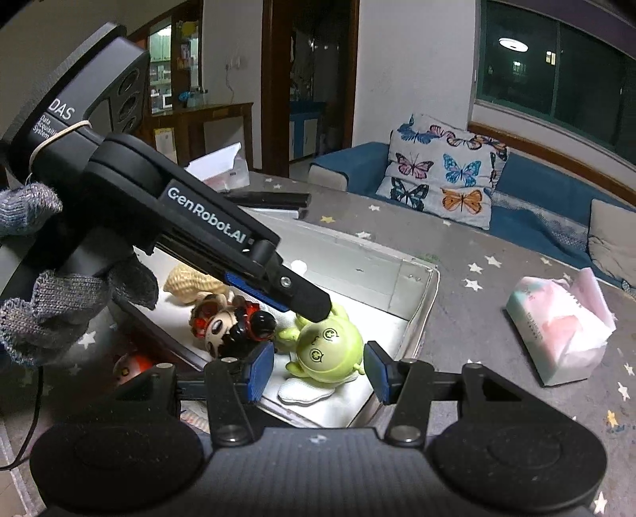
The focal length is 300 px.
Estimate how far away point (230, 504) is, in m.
0.036
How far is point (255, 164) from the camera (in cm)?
260.8
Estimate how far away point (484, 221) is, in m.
1.275
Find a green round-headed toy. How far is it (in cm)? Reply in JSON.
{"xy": [330, 347], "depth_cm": 19.0}
